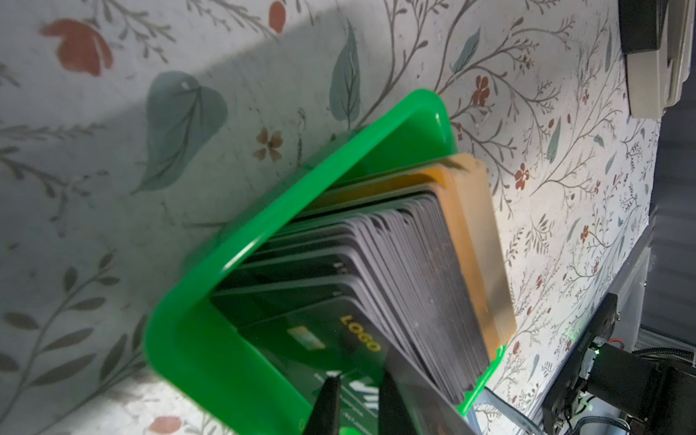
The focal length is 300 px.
the gold logo at 360,334 distance to camera (mm): 80
direct distance the gold logo at 360,334–pixel 153,259 (mm): 64
pixel 46,143 distance to camera (mm): 74
measured distance pixel 579,46 to pixel 460,431 (mm): 265
depth of pixel 559,265 (mm): 282
pixel 579,46 or pixel 50,364 nearer camera: pixel 50,364
